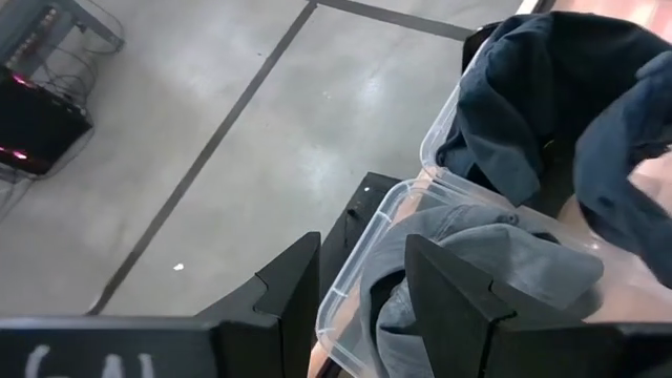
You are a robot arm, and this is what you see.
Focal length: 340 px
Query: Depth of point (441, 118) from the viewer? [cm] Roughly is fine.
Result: 34
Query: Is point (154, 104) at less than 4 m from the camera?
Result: yes
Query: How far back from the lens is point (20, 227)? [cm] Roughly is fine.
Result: 209
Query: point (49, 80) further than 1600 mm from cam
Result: yes
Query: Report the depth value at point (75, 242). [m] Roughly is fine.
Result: 1.90
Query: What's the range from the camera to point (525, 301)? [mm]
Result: 65
